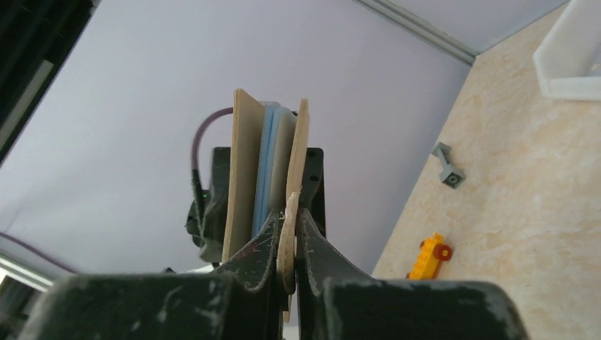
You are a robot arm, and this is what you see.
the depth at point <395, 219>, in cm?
About 81.4 centimetres.
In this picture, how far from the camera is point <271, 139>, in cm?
About 15.9 centimetres.
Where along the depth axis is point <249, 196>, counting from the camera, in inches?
About 6.4 inches.
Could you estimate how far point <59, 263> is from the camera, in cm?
About 74.5 centimetres.
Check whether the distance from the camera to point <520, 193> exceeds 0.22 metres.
Yes.
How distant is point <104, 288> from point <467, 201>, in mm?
About 598 millimetres.
